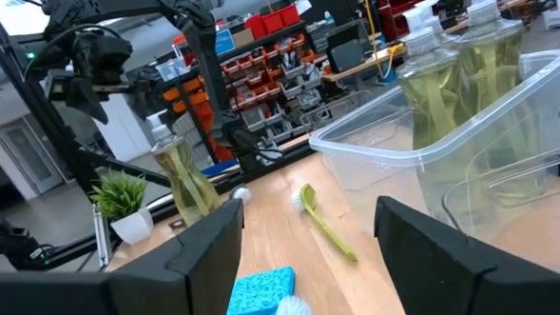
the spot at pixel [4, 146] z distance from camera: 4.72 m.
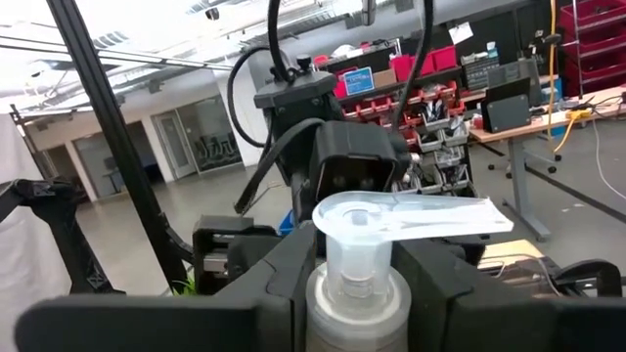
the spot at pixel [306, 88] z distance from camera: 0.23 m.
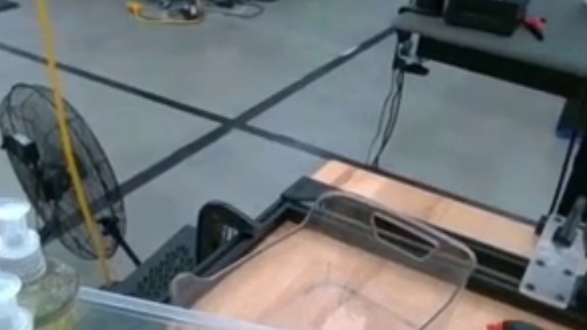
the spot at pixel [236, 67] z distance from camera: 3.68 m.
